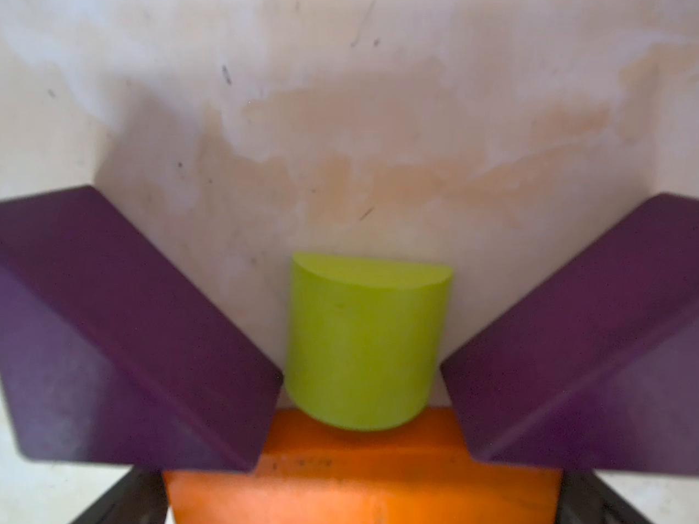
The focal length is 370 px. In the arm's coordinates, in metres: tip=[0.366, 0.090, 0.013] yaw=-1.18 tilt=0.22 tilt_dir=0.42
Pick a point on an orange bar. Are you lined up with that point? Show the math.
Orange bar: at (341, 491)
Where the gripper would land: (346, 478)
Offset right in the picture ~ -0.001 m
Offset up in the picture ~ 0.007 m (as if seen from straight overhead; perspective puts the point's pixel below the landing spot)
Picture right, in the arm's axes = (cos(yaw), sin(yaw)) = (cos(-1.18), sin(-1.18)) = (0.381, -0.925)
Picture up, in the arm's axes = (-sin(yaw), cos(yaw)) = (0.925, 0.381)
Move = offset right * picture right + offset up * picture up = -0.001 * (0.381, -0.925) + 0.007 * (0.925, 0.381) = (0.006, 0.004) m
New position = tip + move = (0.366, 0.090) + (0.006, 0.004) = (0.372, 0.094) m
Length of the move = sqrt(0.006**2 + 0.004**2) = 0.007 m
Lined up (within 0.02 m)? 0.007 < 0.02, so yes
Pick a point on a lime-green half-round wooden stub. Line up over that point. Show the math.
Lime-green half-round wooden stub: at (367, 305)
Where the gripper would land: (346, 478)
Offset right in the picture ~ 0.003 m
Offset up in the picture ~ 0.050 m
Picture right, in the arm's axes = (cos(yaw), sin(yaw)) = (cos(-1.18), sin(-1.18)) = (0.381, -0.925)
Picture up, in the arm's axes = (-sin(yaw), cos(yaw)) = (0.925, 0.381)
Move = offset right * picture right + offset up * picture up = 0.003 * (0.381, -0.925) + 0.050 * (0.925, 0.381) = (0.047, 0.016) m
New position = tip + move = (0.366, 0.090) + (0.047, 0.016) = (0.413, 0.106) m
Length of the move = sqrt(0.047**2 + 0.016**2) = 0.050 m
Lined up before moving (within 0.02 m)? 0.050 >= 0.02, so no
